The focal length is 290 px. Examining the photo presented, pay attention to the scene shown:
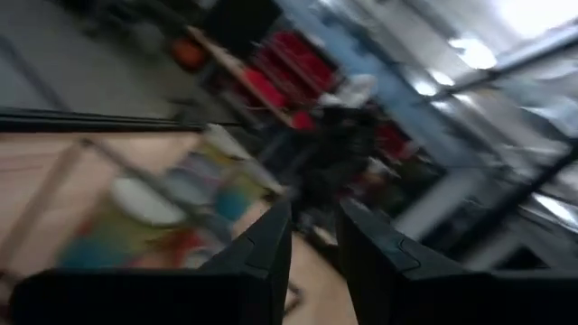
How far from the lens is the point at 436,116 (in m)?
3.897

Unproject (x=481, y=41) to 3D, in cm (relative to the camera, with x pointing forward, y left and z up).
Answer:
(304.8, -201.0, 130.0)

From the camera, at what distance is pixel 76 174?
400 mm

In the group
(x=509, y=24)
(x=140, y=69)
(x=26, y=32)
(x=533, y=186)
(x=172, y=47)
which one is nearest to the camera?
(x=533, y=186)

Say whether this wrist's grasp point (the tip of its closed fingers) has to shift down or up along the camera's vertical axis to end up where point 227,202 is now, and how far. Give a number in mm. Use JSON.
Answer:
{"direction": "down", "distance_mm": 43}

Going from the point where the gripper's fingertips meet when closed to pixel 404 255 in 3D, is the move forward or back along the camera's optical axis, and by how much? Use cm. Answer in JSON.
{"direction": "back", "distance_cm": 4.5}

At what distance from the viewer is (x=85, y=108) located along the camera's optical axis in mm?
2083

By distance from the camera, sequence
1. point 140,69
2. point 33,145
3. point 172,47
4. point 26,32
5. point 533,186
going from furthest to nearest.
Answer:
point 172,47 → point 140,69 → point 26,32 → point 533,186 → point 33,145

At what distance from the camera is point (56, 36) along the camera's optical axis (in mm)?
2577

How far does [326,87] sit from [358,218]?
12.469 feet

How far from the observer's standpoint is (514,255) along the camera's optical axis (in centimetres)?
391.8

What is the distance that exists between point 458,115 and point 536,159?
1054mm

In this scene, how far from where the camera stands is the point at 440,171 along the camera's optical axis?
406.0 cm

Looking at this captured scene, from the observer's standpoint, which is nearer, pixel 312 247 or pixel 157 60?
pixel 312 247

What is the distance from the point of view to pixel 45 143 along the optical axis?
0.405m

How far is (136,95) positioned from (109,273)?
322.4 centimetres

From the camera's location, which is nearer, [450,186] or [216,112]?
[216,112]

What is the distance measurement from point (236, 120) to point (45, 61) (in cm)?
192.0

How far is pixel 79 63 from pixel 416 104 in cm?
378.8

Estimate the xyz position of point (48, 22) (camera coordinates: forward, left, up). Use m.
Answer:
(2.658, 2.227, 1.315)

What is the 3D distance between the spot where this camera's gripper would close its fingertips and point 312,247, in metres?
0.710

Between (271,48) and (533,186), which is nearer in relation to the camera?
(533,186)

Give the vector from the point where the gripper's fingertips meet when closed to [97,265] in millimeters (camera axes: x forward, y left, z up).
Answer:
(125, 167, -62)

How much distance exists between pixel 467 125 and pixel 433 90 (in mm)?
649

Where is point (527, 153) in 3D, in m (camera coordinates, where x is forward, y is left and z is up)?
(3.627, -2.971, 0.143)

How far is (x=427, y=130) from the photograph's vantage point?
396.6 centimetres

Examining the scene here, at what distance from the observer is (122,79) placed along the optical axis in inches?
112.29
